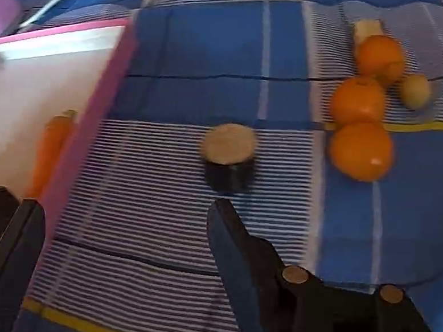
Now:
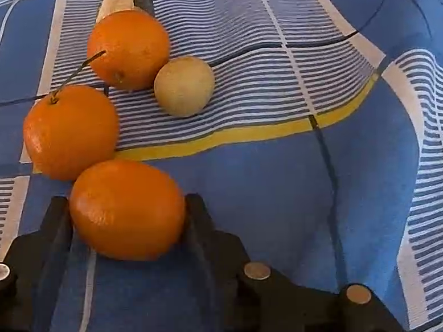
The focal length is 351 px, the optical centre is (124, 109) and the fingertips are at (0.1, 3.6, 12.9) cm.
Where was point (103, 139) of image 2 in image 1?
[383, 113]
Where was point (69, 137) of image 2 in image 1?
[370, 110]
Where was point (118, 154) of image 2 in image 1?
[383, 125]
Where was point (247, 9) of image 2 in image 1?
[436, 49]
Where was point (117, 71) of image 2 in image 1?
[382, 75]
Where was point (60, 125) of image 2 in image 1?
[365, 102]
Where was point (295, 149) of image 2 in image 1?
out of view
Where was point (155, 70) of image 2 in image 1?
[398, 78]
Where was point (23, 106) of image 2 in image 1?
[299, 84]
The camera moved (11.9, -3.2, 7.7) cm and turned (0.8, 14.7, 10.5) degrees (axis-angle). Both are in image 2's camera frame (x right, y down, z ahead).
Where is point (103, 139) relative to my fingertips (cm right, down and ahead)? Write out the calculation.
In image 1: (383, 113)
Lens distortion: too large to triangulate
Depth by eye ≈ 13.6 cm
Right of the camera = (x - centre x) * depth / focal length = (103 - 124) * 13.6 / 351 = -0.8 cm
Down from the camera = (y - centre y) * depth / focal length = (139 - 109) * 13.6 / 351 = 1.2 cm
Offset = (right, down, depth) - fingertips = (-0.8, 1.2, 13.6) - (0.1, 3.6, 12.9) = (-0.9, -2.4, 0.7) cm
Between the fingers? no
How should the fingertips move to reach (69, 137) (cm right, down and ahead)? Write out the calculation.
In image 1: (370, 110)
Lens distortion: too large to triangulate
Depth by eye ≈ 13.2 cm
Right of the camera = (x - centre x) * depth / focal length = (69 - 124) * 13.2 / 351 = -2.1 cm
Down from the camera = (y - centre y) * depth / focal length = (137 - 109) * 13.2 / 351 = 1.1 cm
Offset = (right, down, depth) - fingertips = (-2.1, 1.1, 13.2) - (0.1, 3.6, 12.9) = (-2.2, -2.5, 0.3) cm
Between the fingers? no
